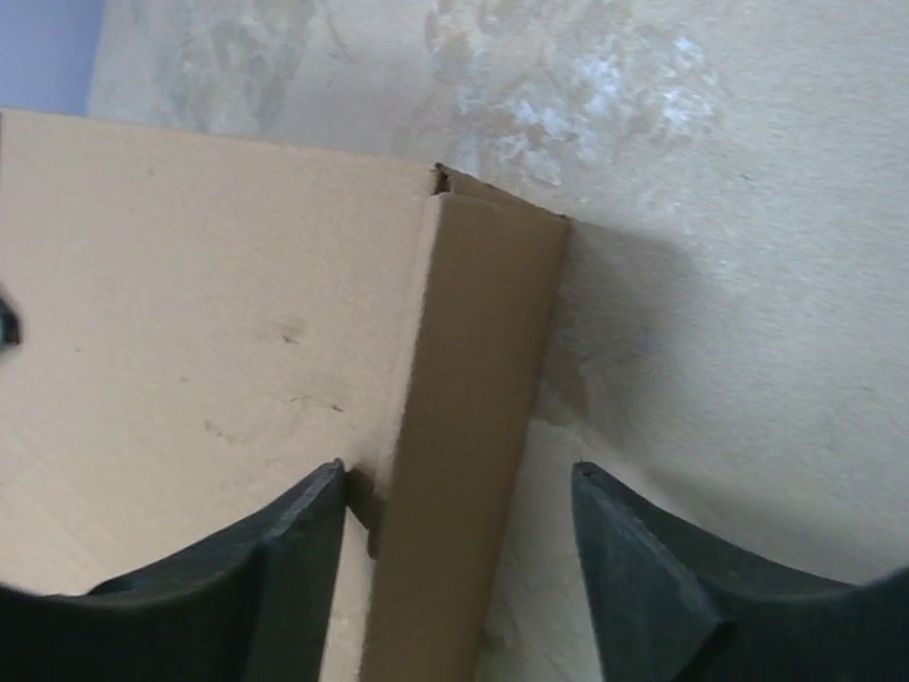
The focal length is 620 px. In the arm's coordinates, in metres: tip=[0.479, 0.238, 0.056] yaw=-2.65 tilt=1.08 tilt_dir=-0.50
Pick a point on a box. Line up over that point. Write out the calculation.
Box: pixel (280, 299)
Spot straight below the gripper: (568, 442)
Offset right in the picture ≈ -0.051 m
Offset up in the picture ≈ 0.040 m
Picture right, in the arm's axes = (cos(yaw), sin(yaw)) = (cos(-2.65), sin(-2.65)) = (-0.882, -0.472)
Picture up, in the arm's axes = (-sin(yaw), cos(yaw)) = (0.472, -0.882)
Move = offset right · picture right + offset up · picture up = -0.051 · (-0.882, -0.472) + 0.040 · (0.472, -0.882) = (0.064, -0.011) m
Goal = tip + move = (0.479, 0.238) + (0.064, -0.011) = (0.543, 0.227) m
Length of the move = √(0.064² + (-0.011)²) = 0.065 m
Already lined up (within 0.02 m)? 0.065 ≥ 0.02, so no
